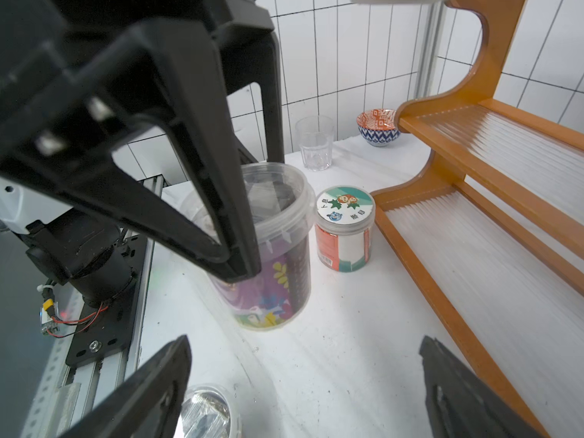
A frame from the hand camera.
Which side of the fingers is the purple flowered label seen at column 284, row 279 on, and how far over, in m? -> Probably 0.010 meters to the left.
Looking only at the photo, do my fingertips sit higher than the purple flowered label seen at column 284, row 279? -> Nope.
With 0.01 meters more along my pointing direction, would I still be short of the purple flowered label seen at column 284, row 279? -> Yep.
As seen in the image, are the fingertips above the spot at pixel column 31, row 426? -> Yep.
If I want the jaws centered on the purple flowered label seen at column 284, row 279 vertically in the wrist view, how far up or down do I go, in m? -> 0.004 meters up in the wrist view.
